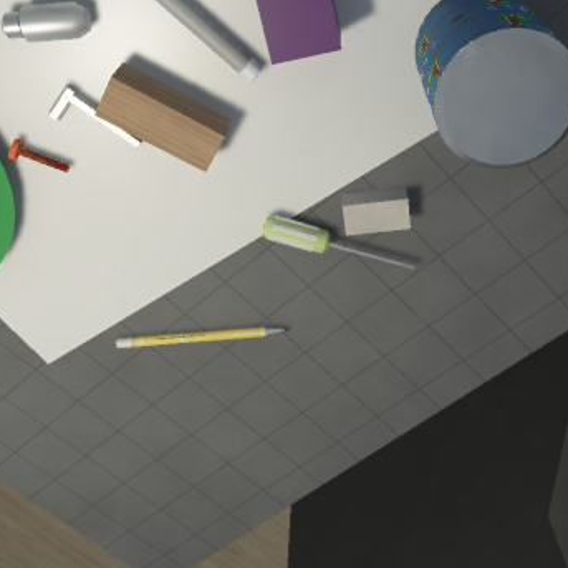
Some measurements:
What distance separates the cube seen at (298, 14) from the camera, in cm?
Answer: 42.7 centimeters or so.
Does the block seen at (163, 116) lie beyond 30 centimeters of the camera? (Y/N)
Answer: Y
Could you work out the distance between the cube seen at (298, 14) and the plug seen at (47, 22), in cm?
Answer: Somewhere around 15.4 centimeters.
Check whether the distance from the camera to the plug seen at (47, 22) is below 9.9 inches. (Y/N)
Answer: N
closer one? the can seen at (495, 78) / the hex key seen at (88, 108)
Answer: The can is the nearer one.
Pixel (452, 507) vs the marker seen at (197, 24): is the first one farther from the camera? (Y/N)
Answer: Y
